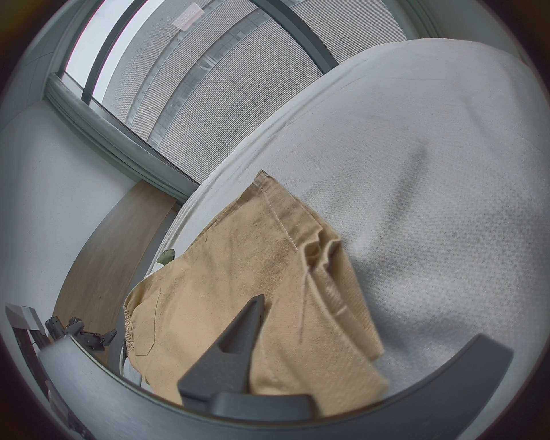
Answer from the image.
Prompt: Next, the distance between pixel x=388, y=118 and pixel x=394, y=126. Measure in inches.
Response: Roughly 0.8 in.

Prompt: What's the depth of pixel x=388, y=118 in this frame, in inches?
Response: Roughly 3.8 in.

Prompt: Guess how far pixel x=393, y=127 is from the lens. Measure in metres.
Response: Roughly 0.088 m.

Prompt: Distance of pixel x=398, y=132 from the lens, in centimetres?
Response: Roughly 8.2 cm.

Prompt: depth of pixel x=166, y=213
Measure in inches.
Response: Roughly 43.1 in.

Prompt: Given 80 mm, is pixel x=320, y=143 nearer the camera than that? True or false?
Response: False.

